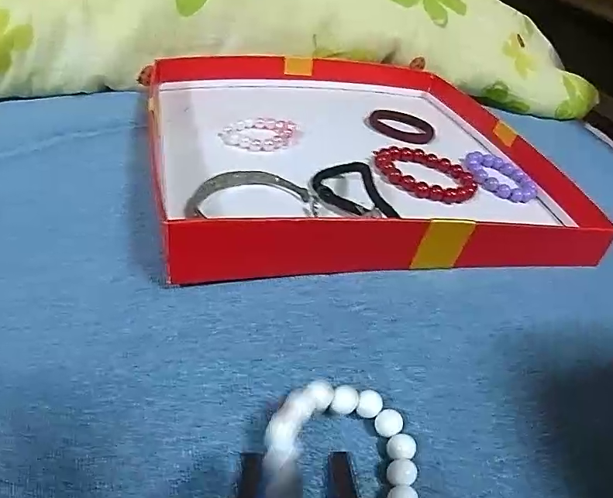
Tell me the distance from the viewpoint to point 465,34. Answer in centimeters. From the viewpoint of this photo, point 465,34 is 45.6 cm away.
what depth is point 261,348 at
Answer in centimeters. The distance from the camera to point 261,348 is 17.6 cm.
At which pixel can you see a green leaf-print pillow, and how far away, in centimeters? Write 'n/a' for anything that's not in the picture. 151,15, 36.6 cm
